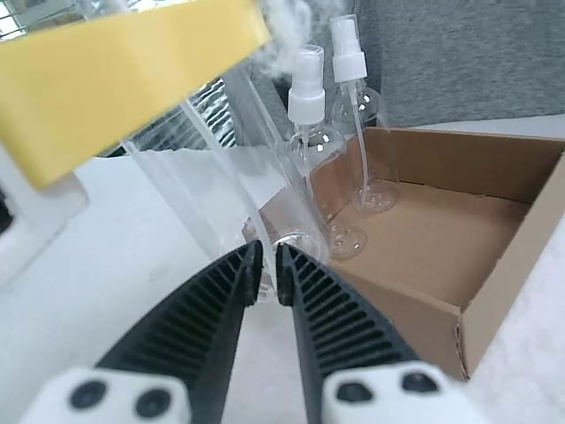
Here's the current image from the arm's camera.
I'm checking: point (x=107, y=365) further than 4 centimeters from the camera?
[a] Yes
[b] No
a
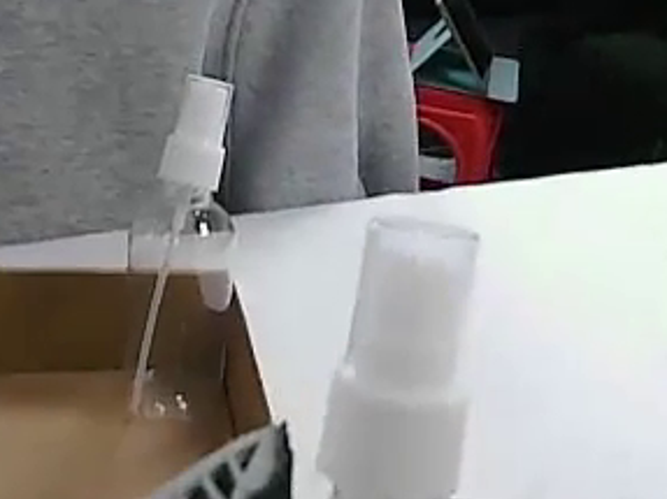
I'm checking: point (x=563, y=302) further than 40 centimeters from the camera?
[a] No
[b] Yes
b
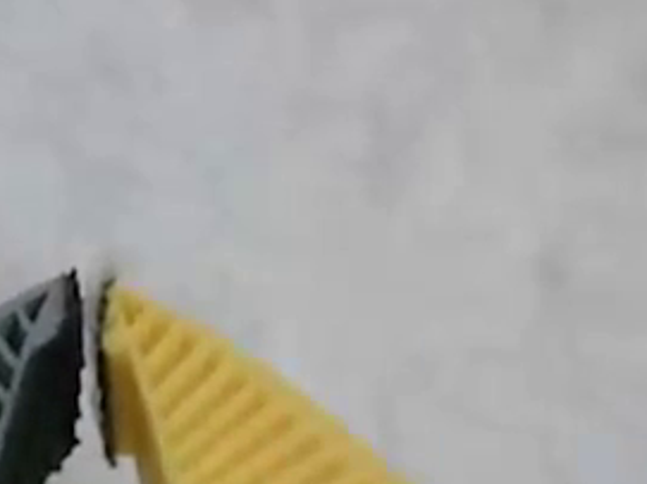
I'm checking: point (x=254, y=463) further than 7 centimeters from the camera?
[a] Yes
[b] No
a
